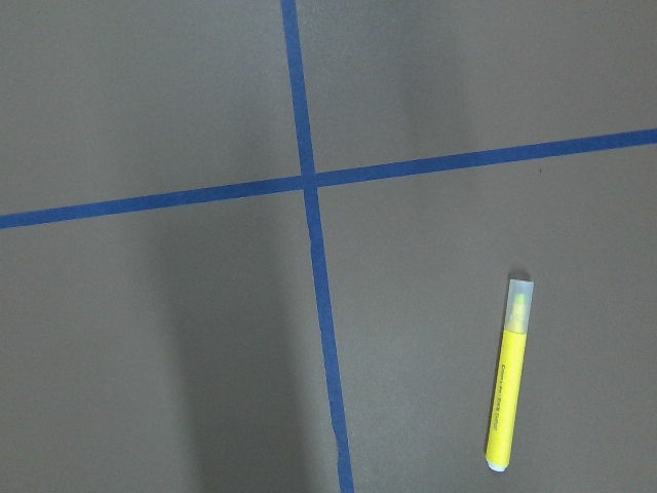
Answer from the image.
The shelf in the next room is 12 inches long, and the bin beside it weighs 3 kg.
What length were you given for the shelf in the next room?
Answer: 12 inches
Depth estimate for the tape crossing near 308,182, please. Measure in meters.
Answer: 0.332m
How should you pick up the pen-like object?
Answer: Grip it gently around its middle.
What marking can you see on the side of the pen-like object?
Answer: It has a line of small dark printed text running along its side.
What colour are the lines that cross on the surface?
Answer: The crossing lines are blue.
